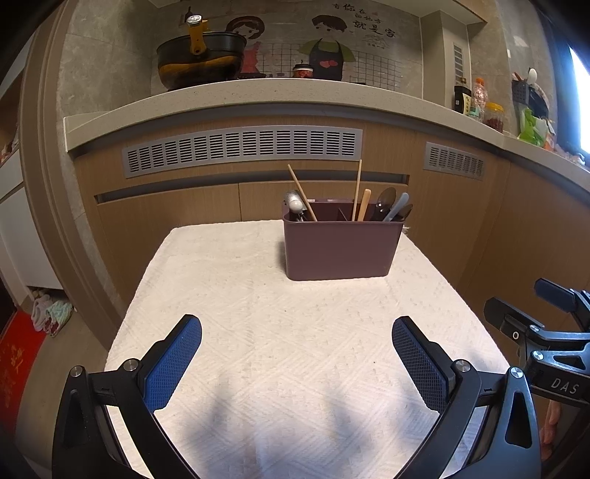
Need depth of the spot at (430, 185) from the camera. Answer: I'd say 0.548m.
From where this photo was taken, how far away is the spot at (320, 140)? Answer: Maybe 0.465m.
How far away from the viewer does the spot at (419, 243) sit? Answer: 0.650m from the camera.
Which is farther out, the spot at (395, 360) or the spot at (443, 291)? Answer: The spot at (443, 291) is farther.
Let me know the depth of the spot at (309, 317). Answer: That's 0.295m.
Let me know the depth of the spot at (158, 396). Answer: I'd say 0.062m.
